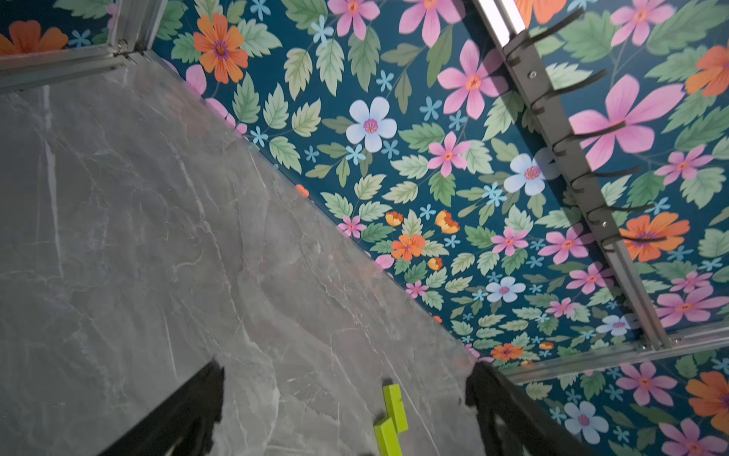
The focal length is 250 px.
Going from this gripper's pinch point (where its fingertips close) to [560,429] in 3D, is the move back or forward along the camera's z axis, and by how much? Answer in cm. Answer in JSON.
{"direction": "back", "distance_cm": 3.0}

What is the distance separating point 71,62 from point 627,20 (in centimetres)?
67.7

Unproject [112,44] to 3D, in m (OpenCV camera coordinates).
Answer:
(-0.339, -0.246, 0.360)

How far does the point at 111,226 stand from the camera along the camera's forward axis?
0.836 feet

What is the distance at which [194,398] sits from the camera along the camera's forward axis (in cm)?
7.4

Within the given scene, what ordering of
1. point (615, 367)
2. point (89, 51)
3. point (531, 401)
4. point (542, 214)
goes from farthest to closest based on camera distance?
point (615, 367) → point (542, 214) → point (89, 51) → point (531, 401)

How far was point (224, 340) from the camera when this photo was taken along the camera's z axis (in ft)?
0.925

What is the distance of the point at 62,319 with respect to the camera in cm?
20.3

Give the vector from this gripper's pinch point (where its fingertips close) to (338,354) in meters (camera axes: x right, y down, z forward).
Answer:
(-0.022, 0.126, 0.292)

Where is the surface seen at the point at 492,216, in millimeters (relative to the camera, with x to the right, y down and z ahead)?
(272, -24, 497)

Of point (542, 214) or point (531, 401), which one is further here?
point (542, 214)

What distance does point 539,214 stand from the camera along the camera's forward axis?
1.595 feet

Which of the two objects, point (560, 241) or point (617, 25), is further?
point (560, 241)

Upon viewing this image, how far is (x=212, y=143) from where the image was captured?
1.308 ft

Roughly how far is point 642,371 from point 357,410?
0.786 metres

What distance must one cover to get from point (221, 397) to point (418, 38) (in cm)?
42.8

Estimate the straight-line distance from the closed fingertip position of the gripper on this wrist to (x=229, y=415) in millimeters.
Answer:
235

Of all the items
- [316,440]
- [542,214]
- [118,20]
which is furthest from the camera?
[542,214]

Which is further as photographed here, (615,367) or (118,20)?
(615,367)

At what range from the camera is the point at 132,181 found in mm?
289

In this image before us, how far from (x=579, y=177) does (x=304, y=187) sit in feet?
1.516

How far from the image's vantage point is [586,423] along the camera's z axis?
2.177ft

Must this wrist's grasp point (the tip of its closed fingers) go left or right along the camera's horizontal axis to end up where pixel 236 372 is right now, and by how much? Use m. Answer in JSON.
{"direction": "left", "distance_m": 0.126}

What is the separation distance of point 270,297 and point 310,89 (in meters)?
0.305

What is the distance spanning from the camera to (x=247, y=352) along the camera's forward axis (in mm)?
294

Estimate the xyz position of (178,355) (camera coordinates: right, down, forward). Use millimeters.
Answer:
(-168, 113, 247)

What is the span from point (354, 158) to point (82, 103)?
1.162 ft
